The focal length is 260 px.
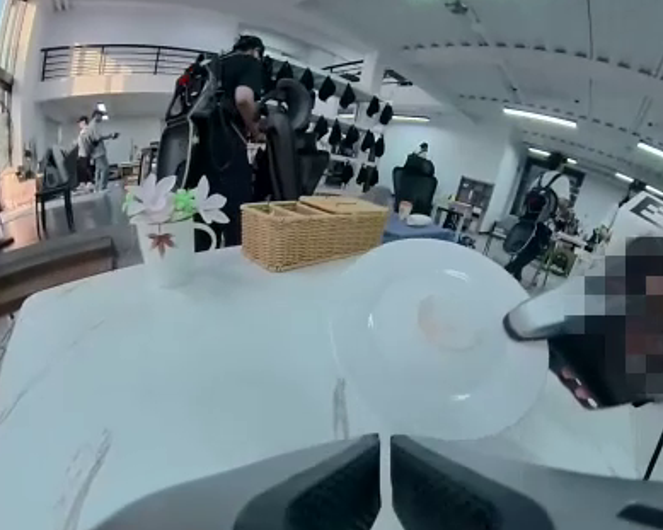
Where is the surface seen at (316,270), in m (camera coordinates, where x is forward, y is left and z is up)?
(0.459, 0.027, -0.009)

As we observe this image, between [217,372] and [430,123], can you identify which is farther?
[430,123]

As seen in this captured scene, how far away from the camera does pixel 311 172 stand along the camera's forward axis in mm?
2085

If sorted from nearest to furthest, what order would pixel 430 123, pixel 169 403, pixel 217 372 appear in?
pixel 169 403
pixel 217 372
pixel 430 123

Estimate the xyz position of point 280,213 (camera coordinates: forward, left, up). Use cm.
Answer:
(49.3, 9.7, 9.7)

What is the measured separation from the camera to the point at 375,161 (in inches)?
137.07

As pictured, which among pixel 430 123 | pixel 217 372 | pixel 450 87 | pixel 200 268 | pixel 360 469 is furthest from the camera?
pixel 430 123

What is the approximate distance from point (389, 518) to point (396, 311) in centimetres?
14.0

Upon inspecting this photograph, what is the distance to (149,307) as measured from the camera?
305mm

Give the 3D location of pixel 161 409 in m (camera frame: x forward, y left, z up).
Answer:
(0.175, 0.144, -0.110)

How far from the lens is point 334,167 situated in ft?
10.911

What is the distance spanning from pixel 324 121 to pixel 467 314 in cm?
304.5

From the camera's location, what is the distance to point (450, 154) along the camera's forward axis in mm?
4587

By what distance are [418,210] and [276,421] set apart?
254.7cm

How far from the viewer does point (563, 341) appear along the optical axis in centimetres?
12.3

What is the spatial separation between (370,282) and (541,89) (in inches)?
187.86

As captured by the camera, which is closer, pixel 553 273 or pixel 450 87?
pixel 553 273

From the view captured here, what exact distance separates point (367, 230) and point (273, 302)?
0.981 feet

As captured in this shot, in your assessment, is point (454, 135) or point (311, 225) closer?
point (311, 225)

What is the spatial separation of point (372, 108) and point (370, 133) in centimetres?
32.5

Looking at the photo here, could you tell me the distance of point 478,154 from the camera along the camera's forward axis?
432.7cm

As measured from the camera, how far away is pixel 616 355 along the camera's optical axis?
10.0 cm

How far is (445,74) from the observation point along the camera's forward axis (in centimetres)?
361.9
